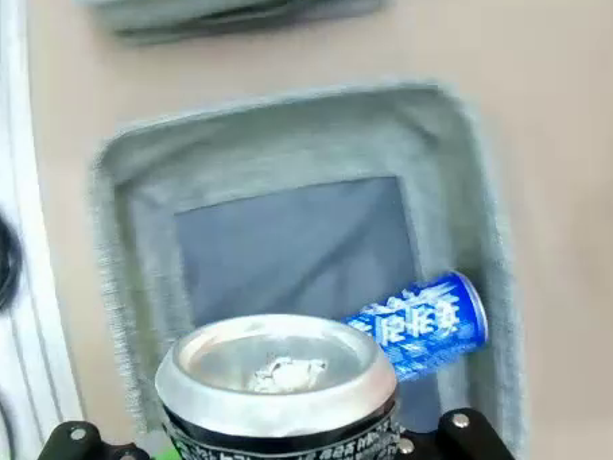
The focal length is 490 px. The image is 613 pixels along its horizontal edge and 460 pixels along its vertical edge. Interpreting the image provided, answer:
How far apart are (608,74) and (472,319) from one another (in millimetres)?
279

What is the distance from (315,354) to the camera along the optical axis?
0.350 ft

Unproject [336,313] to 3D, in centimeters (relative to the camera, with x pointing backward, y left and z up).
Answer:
(-32.8, -2.1, -5.7)

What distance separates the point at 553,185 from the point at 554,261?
60 millimetres

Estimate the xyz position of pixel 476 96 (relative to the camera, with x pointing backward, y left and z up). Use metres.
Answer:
(-0.354, -0.133, 0.104)

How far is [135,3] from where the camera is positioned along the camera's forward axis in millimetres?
258

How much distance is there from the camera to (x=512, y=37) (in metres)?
0.361

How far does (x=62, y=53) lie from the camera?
32.2cm

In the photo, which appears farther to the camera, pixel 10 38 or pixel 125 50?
pixel 10 38

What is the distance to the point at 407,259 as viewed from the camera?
33.4 cm

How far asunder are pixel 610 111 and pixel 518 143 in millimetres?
115

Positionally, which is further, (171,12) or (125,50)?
(125,50)

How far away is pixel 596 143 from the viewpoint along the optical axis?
36.4cm

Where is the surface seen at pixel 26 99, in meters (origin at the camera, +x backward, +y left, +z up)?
(-0.452, 0.300, 0.146)

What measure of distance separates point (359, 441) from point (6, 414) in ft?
1.581

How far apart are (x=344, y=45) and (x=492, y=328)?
0.737 ft

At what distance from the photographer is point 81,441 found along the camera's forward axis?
0.098 meters

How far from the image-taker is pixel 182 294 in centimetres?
31.8

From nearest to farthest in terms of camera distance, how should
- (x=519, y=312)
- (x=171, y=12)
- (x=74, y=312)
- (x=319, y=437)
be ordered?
(x=319, y=437)
(x=171, y=12)
(x=74, y=312)
(x=519, y=312)

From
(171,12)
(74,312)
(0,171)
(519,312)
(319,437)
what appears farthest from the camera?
(0,171)

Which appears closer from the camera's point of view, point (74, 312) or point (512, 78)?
point (74, 312)

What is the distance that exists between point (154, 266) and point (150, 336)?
0.047 meters

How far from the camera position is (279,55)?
34.0 centimetres
